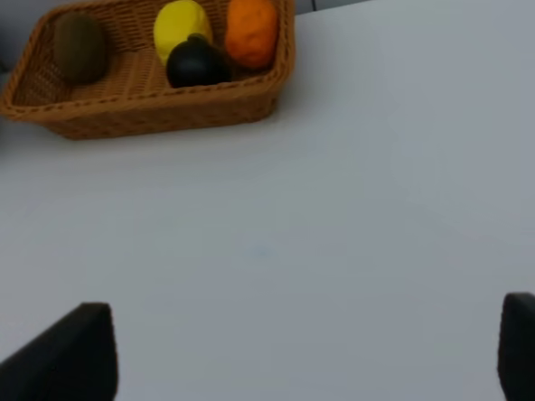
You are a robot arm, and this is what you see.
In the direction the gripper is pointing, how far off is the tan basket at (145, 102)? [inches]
16.1 inches

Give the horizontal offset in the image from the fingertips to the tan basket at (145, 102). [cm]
13.7 centimeters left

